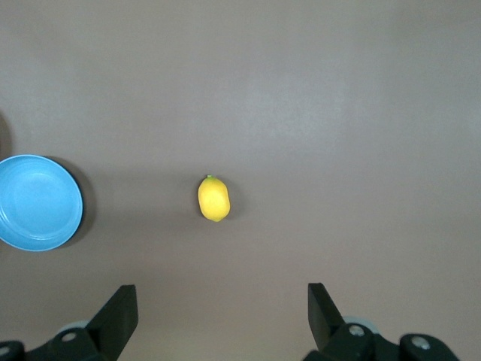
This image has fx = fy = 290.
> What width must the gripper clear to close on the yellow lemon? In centimetres, please. No need to be exact. Answer in JSON.
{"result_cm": 6}
> Camera-to-yellow lemon range? In centimetres, please. No need to be exact. Answer in JSON.
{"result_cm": 55}
> distance from camera to the blue plate? In centimetres, please. No need to be exact. Answer in JSON.
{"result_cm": 59}
